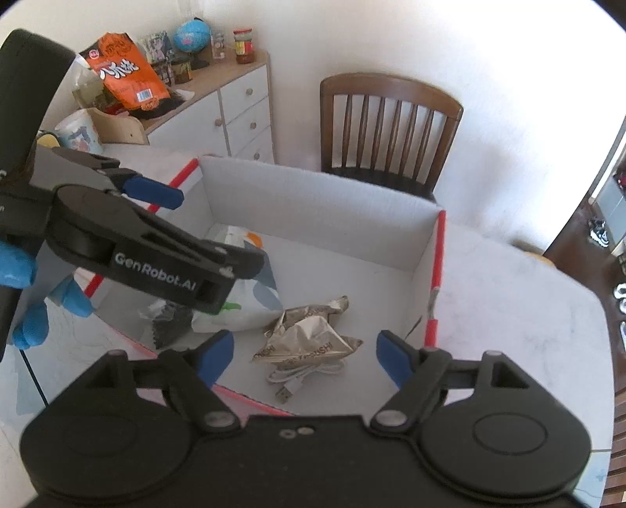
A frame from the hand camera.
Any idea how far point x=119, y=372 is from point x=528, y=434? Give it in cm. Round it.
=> Approx. 11 cm.
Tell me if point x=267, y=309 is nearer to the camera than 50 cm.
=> Yes.
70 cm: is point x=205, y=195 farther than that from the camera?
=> No.
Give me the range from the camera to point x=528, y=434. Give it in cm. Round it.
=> Approx. 4 cm.
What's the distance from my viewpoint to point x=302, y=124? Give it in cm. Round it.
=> Approx. 104 cm.
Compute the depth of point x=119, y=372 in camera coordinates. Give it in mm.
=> Approx. 69 mm.
